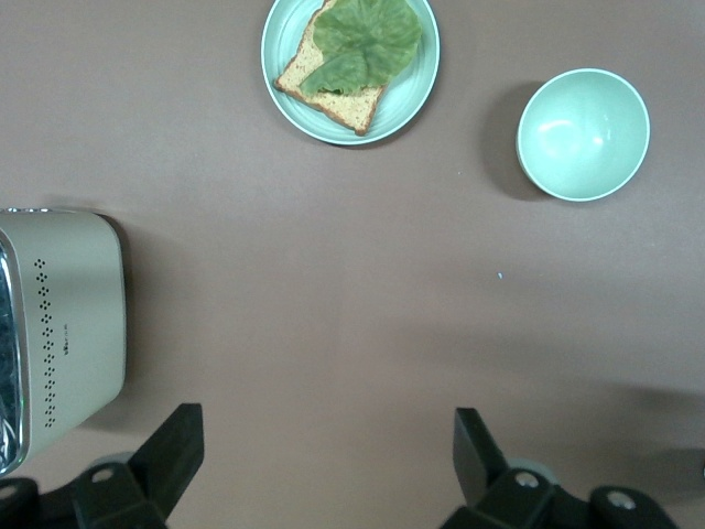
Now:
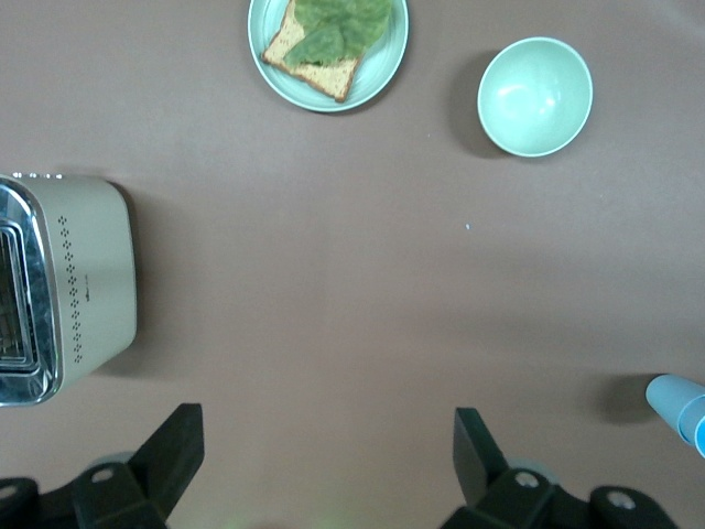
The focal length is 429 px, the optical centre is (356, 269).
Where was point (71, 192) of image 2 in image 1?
[54, 226]
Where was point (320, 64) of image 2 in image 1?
[339, 93]
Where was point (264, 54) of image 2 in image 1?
[278, 81]
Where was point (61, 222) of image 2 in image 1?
[38, 265]
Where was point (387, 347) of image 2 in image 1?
[405, 408]
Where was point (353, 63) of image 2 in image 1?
[376, 92]
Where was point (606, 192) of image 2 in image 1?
[658, 241]
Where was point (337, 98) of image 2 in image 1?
[358, 130]
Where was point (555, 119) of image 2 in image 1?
[604, 159]
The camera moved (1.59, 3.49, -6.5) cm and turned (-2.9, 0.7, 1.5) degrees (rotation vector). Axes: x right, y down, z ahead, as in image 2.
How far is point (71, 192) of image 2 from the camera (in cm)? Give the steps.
In image 1: (54, 226)
Lens distortion: small
Corrected for the turn = (54, 226) rotated by (2.9, -0.7, -1.5) degrees = (43, 212)
Parallax in x = 43 - 71 = -28 px
Pixels from centre = 43 - 356 = -313 px
Depth = (focal length × move right - pixels from centre × move ahead) / parallax = (429 × 1.59 - (-313) × (-6.5)) / (-28) = (682.11 - 2034.5) / (-28) = -1352.39 / (-28) = 48.3 cm
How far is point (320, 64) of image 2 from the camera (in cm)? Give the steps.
In image 1: (339, 93)
Lens distortion: small
Corrected for the turn = (339, 93) rotated by (2.9, -0.7, -1.5) degrees = (328, 68)
Parallax in x = 328 - 320 = 8 px, too small to triangulate
Depth by eye ≈ 52.8 cm
